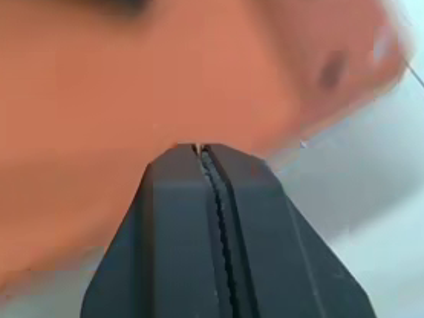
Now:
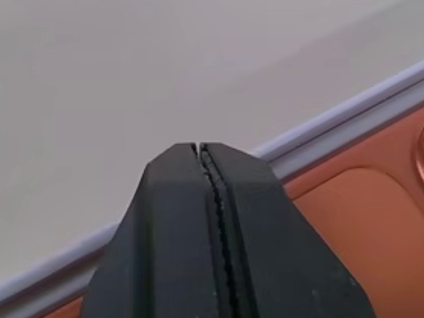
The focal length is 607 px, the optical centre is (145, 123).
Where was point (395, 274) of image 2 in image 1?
out of view
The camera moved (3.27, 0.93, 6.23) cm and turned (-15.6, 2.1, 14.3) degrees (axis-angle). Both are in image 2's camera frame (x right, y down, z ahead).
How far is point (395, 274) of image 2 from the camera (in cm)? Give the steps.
Same point in image 1: out of view, so can't triangulate
Depth by eye ≈ 10.5 cm
